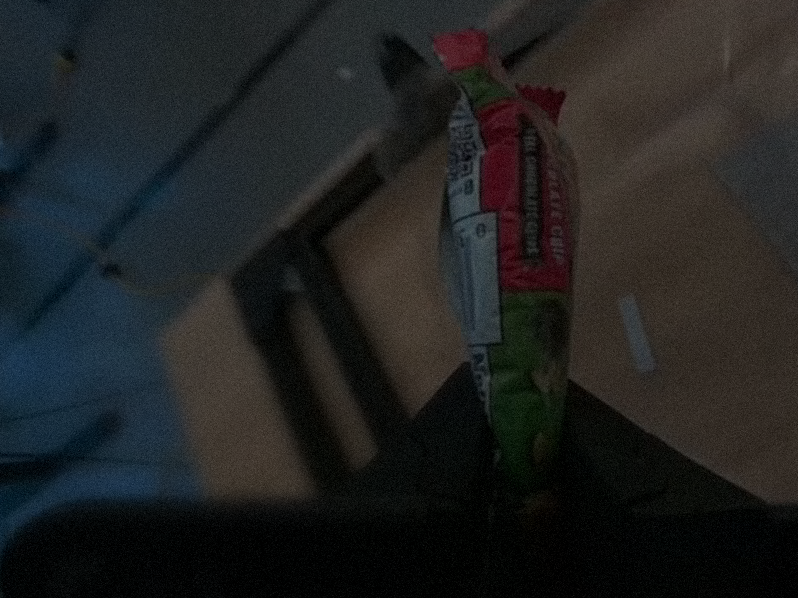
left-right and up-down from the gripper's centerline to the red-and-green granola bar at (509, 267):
0.00 m to the left; 0.03 m up
